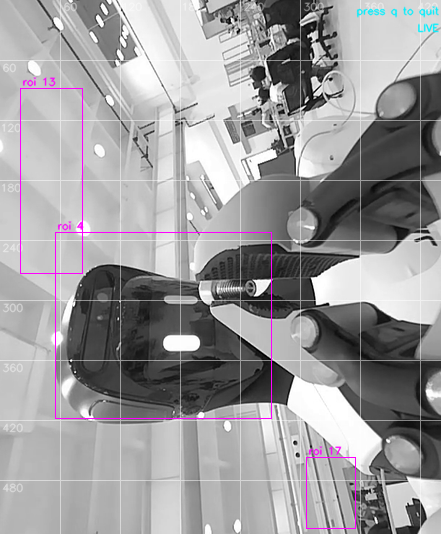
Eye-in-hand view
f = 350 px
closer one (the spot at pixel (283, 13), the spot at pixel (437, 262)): the spot at pixel (437, 262)
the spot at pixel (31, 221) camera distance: 15.1 feet
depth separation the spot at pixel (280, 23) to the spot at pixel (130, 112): 12.9 feet
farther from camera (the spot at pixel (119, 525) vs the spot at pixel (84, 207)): the spot at pixel (84, 207)
